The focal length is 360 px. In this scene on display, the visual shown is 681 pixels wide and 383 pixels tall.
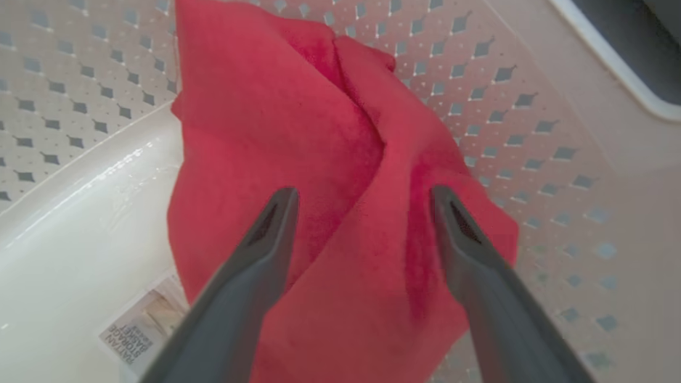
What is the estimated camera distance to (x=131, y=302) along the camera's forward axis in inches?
7.65

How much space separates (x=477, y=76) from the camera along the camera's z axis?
13.4 centimetres

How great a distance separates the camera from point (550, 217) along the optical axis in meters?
0.140

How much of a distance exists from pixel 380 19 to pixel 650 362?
158mm

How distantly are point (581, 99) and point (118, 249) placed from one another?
0.724 feet

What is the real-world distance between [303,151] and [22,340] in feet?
0.584

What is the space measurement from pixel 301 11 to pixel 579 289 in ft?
0.549

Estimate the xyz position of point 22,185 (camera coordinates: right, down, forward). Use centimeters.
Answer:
(-13.9, -0.3, 16.4)

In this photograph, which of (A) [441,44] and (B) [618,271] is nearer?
(B) [618,271]

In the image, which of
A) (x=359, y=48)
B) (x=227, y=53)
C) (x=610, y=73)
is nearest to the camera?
(x=610, y=73)

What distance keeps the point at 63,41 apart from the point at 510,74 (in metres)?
0.158

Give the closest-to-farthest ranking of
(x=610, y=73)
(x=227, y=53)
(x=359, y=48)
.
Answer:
(x=610, y=73) < (x=227, y=53) < (x=359, y=48)

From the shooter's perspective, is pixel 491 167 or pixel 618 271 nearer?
pixel 618 271

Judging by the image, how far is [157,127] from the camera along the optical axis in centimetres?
19.1

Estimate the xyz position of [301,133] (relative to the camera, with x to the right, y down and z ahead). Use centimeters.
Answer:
(-1.3, -2.0, 12.1)

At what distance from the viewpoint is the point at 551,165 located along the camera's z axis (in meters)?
0.130

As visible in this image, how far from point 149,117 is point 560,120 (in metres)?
0.185

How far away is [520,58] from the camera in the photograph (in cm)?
11.5

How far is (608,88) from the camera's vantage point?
0.325ft

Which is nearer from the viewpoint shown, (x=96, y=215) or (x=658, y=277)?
(x=658, y=277)

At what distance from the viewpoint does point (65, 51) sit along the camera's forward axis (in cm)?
12.9

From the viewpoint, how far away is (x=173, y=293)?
19.7cm

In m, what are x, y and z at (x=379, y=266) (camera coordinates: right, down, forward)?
(0.011, 0.021, 0.103)
